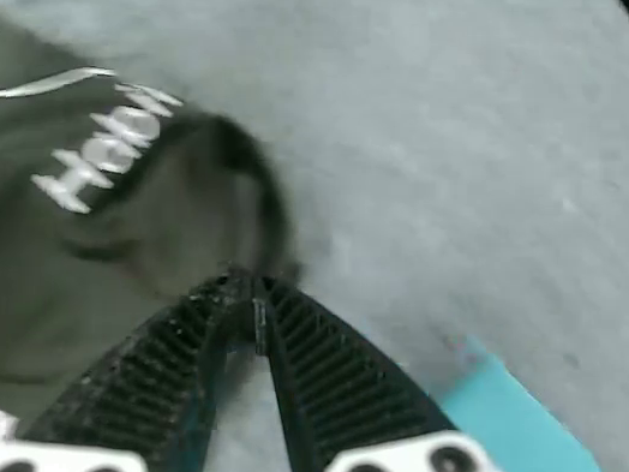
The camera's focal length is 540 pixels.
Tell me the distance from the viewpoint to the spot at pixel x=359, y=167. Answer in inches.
11.1 inches from the camera.
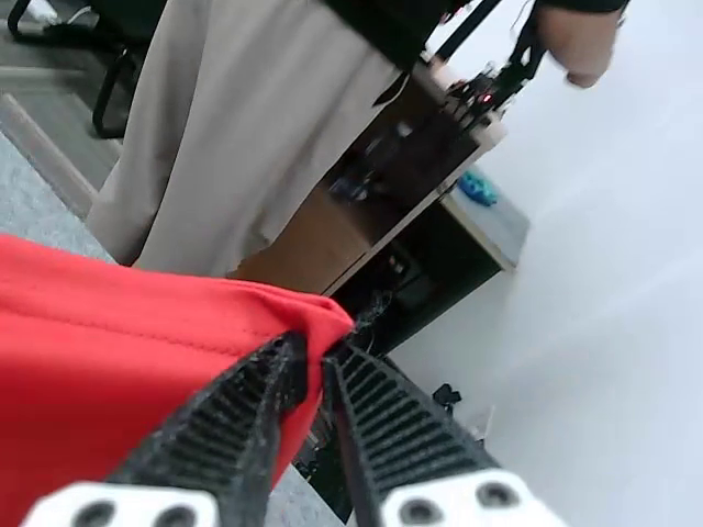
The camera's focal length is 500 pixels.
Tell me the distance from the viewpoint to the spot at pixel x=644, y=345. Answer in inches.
35.2 inches from the camera.
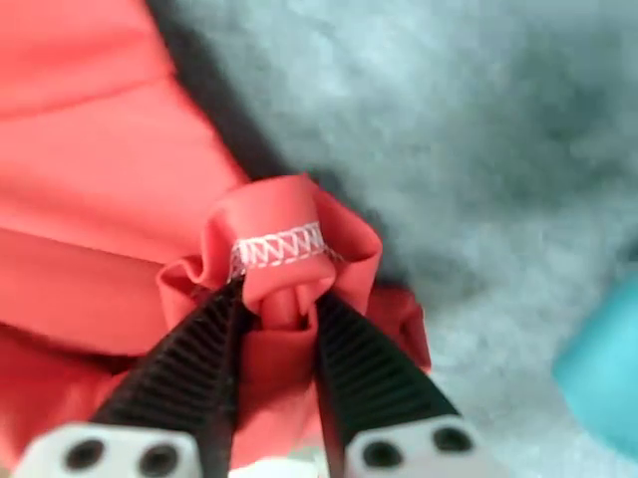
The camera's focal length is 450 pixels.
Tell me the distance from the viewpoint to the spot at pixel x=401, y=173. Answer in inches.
4.6 inches from the camera.
